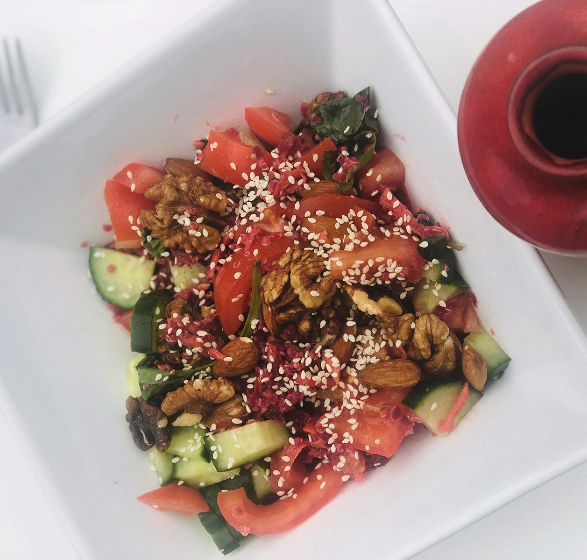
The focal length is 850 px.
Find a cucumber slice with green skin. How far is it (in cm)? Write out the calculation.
Location: (246, 443)
Edge pixels: (210, 454), (289, 431)
Apparent span = √((289 − 210)² + (454 − 431)²) = 82 px
True span ≈ 3.0 cm
Distance from the camera = focal length × true span ÷ apparent span = 850 × 3.0 ÷ 82 = 31.1 cm
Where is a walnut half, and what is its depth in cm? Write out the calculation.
Location: (176, 210)
Edge pixels: (145, 192), (221, 230)
Apparent span = √((221 − 145)² + (230 − 192)²) = 85 px
True span ≈ 3.2 cm
Distance from the camera = focal length × true span ÷ apparent span = 850 × 3.2 ÷ 85 = 32.0 cm
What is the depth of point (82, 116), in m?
0.299
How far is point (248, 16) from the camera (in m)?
0.294
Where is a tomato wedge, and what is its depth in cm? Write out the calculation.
Location: (281, 507)
Edge pixels: (227, 521), (341, 486)
Apparent span = √((341 − 227)² + (521 − 486)²) = 119 px
True span ≈ 4.5 cm
Distance from the camera = focal length × true span ÷ apparent span = 850 × 4.5 ÷ 119 = 32.1 cm
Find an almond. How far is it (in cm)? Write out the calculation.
Location: (391, 374)
Edge pixels: (357, 375), (420, 372)
Apparent span = √((420 − 357)² + (375 − 372)²) = 63 px
True span ≈ 2.2 cm
Distance from the camera = focal length × true span ÷ apparent span = 850 × 2.2 ÷ 63 = 29.7 cm
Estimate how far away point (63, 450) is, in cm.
31.4
